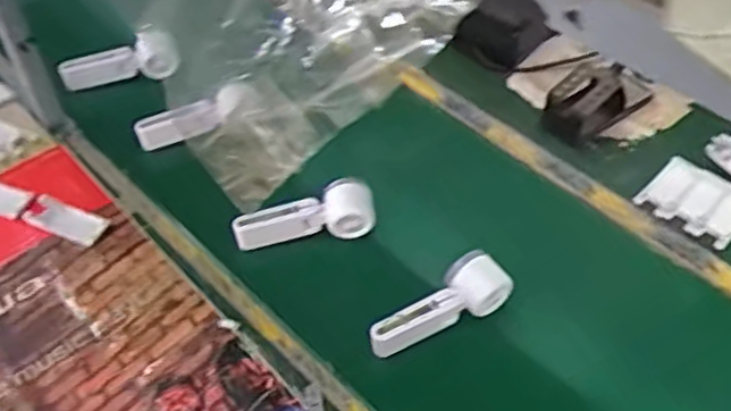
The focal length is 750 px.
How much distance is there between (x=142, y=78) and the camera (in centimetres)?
110.1

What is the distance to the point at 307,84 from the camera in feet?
1.058

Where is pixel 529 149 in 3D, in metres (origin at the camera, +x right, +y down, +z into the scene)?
(0.225, -0.077, 1.024)

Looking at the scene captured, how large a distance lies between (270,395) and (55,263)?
0.318m

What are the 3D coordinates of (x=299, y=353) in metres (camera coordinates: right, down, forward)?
(-0.072, 0.160, 0.809)

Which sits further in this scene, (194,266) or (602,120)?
(602,120)

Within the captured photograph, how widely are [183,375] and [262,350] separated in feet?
0.283

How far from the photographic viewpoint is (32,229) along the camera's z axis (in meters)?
0.910

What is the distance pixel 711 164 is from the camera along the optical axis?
3.172 ft

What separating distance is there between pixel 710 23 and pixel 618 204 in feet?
2.413

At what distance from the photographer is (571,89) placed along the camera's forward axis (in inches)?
40.01

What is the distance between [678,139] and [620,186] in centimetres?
12.1

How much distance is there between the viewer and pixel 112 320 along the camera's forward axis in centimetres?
82.9

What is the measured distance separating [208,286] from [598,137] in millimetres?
554

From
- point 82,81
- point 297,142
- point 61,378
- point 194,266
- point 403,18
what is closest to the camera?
point 403,18

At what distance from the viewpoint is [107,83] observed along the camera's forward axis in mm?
1108

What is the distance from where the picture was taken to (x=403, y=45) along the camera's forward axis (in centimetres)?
29.2

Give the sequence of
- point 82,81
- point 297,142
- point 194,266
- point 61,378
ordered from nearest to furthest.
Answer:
point 297,142
point 61,378
point 194,266
point 82,81

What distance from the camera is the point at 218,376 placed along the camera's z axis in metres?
0.783

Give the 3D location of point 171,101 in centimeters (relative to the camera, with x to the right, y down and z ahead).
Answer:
(-27.1, -14.5, 104.4)

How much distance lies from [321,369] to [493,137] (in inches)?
16.87

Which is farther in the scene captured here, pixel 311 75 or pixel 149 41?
pixel 149 41

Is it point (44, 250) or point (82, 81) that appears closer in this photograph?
point (44, 250)
